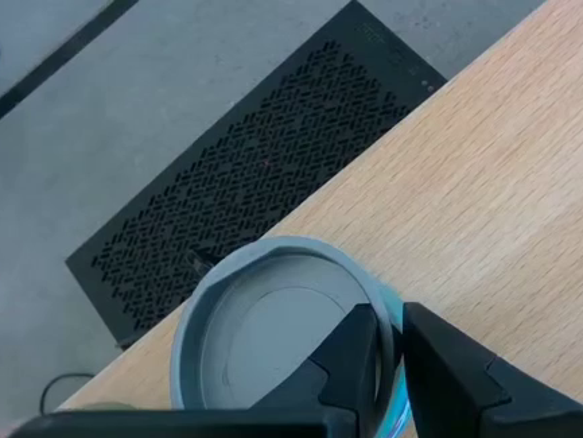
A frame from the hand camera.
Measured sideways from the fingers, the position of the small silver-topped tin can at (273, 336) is 0.030 m left.
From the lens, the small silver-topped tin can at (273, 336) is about 0.116 m away.
